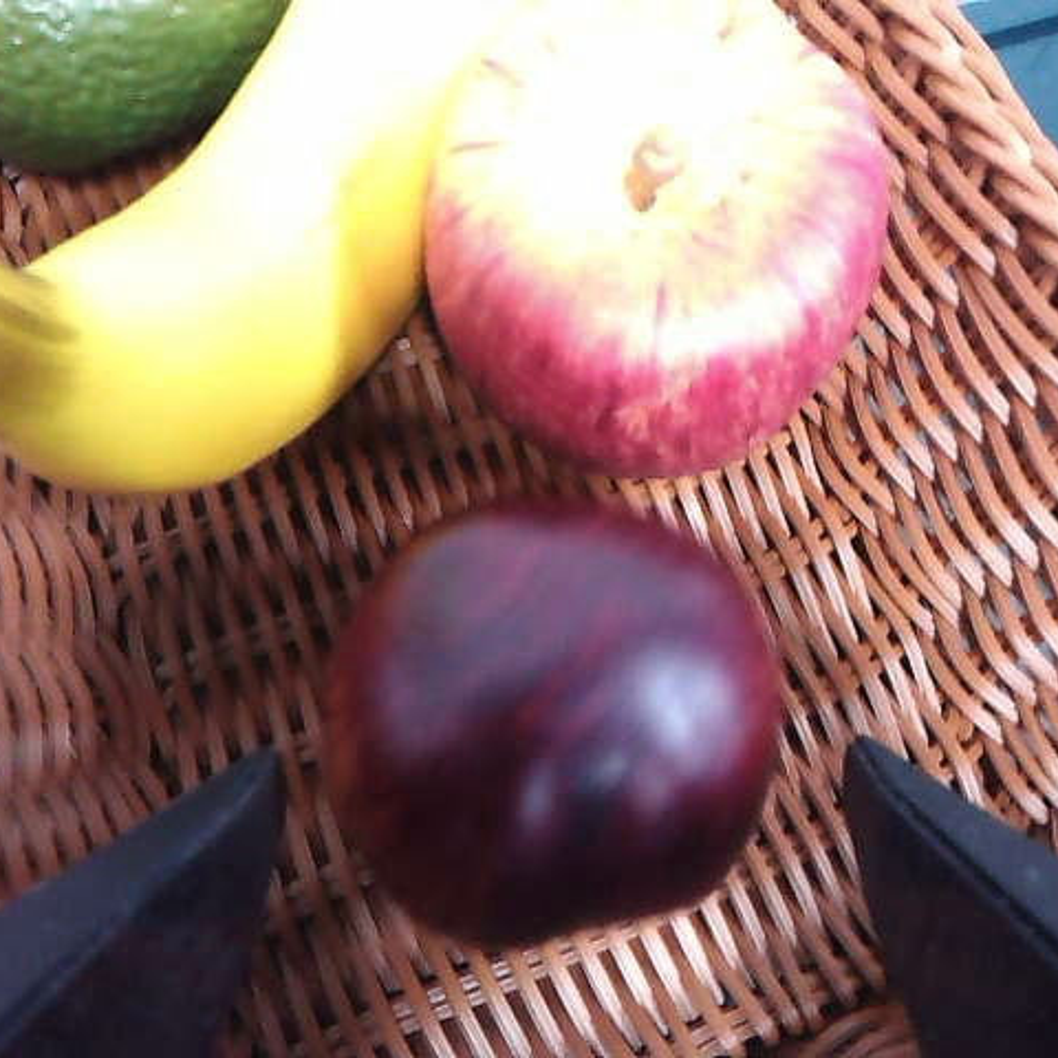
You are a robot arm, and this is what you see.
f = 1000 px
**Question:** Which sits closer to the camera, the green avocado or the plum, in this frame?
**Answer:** plum

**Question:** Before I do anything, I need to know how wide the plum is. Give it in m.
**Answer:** 0.058

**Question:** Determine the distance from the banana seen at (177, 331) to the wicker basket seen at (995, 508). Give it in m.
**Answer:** 0.126

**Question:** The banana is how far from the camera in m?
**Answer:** 0.127

